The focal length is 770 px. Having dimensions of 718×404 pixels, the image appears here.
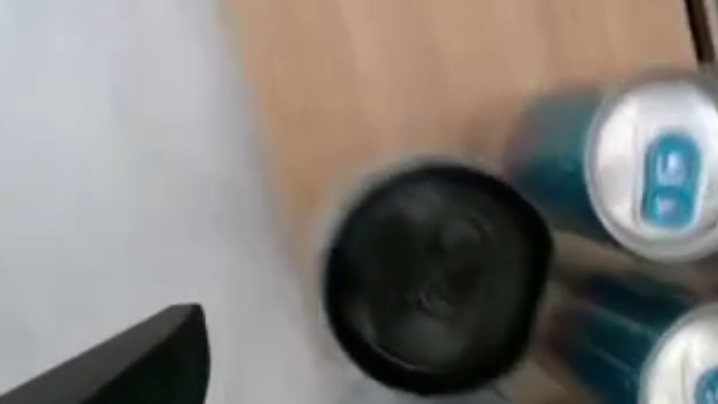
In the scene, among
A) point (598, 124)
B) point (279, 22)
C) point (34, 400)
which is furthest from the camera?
point (279, 22)

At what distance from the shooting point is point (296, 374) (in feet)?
1.226

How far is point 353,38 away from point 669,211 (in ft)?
0.530

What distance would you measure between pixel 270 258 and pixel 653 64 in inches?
7.73

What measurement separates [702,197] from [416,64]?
0.148 meters

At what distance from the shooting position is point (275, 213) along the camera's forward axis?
0.369 metres

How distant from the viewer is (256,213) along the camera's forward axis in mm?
368

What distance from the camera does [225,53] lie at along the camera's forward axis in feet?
1.193

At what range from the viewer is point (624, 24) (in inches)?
12.95

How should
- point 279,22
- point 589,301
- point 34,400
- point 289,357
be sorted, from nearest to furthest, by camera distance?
point 34,400 < point 589,301 < point 279,22 < point 289,357

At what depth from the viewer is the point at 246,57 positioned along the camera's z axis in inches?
12.40

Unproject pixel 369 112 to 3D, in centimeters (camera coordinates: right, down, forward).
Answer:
(0.5, -3.7, 32.1)

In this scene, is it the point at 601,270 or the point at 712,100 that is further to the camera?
the point at 601,270

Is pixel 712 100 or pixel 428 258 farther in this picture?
pixel 712 100

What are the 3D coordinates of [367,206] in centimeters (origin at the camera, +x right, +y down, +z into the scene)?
(0.2, 0.1, 17.8)

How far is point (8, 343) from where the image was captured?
1.184ft

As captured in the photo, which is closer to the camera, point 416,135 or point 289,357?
point 416,135

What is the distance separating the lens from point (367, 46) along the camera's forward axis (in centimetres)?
31.9

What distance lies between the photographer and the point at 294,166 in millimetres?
320

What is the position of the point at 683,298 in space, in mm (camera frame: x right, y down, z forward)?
(95, 28, 217)

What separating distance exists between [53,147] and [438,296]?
243 millimetres

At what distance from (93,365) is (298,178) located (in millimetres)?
237

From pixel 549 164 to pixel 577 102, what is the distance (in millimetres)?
20
